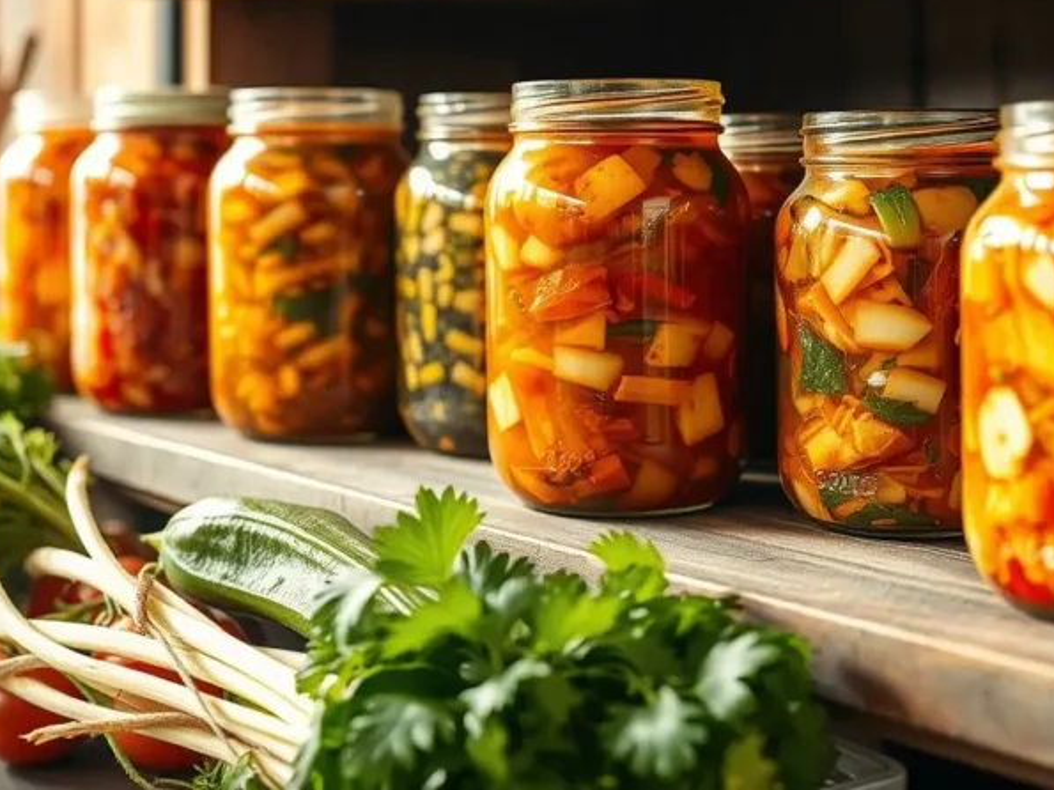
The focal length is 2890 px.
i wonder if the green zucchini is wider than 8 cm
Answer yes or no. No
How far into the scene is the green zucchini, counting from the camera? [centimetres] 105.5 cm
